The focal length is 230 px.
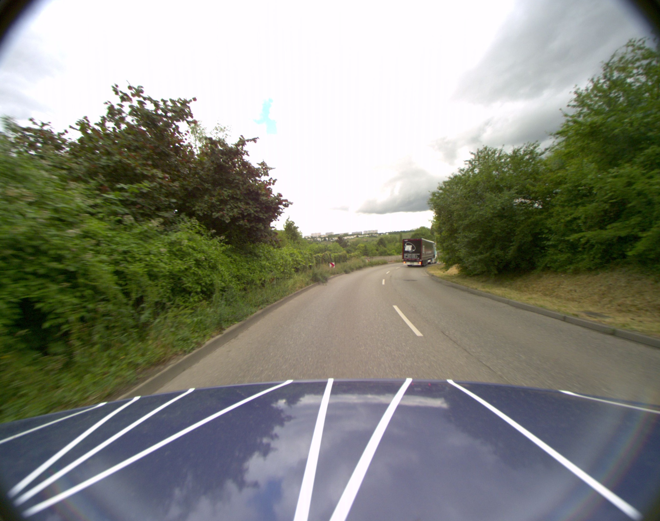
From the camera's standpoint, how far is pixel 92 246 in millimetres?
3228

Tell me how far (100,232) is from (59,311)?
1749 mm

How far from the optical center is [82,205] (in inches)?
154

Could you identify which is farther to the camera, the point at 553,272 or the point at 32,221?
the point at 553,272

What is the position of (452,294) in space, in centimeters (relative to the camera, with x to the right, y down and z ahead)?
(547, 142, 1050)

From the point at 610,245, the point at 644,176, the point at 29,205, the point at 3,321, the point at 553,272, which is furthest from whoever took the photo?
the point at 553,272

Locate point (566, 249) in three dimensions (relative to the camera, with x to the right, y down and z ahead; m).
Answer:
(8.28, -0.47, 8.14)

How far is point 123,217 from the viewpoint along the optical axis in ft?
14.8

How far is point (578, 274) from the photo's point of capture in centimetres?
784

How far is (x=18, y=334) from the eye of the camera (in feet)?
8.54

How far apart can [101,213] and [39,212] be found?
748mm

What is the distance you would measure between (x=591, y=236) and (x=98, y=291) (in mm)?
11676

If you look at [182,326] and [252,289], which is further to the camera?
[252,289]

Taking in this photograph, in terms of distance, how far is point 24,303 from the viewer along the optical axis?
7.84ft

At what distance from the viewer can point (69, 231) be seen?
10.5 feet

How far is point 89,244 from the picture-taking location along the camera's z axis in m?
3.24

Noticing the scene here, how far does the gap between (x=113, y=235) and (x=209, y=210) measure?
2.51 meters

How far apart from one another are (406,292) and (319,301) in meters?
4.47

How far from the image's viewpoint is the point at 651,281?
5.80 metres

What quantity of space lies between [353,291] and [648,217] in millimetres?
9202

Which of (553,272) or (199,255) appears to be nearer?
(199,255)

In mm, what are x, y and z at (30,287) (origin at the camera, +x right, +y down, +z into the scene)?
(-3187, 255, 2452)

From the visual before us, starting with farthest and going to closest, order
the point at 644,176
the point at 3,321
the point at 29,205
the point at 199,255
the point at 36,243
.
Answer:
1. the point at 644,176
2. the point at 199,255
3. the point at 29,205
4. the point at 36,243
5. the point at 3,321
